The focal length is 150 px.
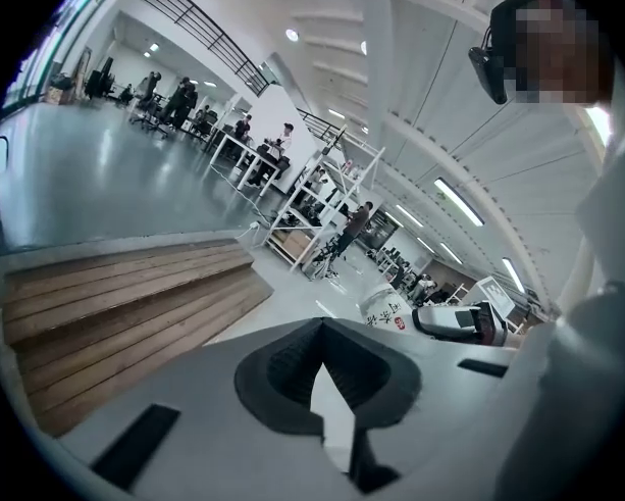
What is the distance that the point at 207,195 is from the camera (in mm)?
1692

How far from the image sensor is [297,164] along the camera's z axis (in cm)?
489.1

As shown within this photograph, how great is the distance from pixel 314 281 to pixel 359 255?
348.4 centimetres

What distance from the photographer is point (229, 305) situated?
1.021 m

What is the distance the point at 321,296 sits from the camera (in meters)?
2.127

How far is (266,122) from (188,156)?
3696 mm

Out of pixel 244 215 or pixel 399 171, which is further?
pixel 399 171

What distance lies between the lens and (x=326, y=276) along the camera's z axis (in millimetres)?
2789

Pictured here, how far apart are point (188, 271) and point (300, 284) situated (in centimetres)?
138.0

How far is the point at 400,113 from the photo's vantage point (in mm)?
1727

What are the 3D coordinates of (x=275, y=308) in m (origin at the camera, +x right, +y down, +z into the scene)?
(-0.355, 0.562, 1.424)

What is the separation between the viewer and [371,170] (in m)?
2.060

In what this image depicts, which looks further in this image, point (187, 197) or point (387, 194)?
point (387, 194)

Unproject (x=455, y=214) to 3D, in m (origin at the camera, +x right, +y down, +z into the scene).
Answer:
(3.858, -0.941, 3.177)

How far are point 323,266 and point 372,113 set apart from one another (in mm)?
2763

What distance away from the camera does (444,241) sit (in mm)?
4399

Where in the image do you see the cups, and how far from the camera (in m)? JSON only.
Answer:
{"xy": [382, 311], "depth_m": 0.163}

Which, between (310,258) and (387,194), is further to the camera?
(387,194)
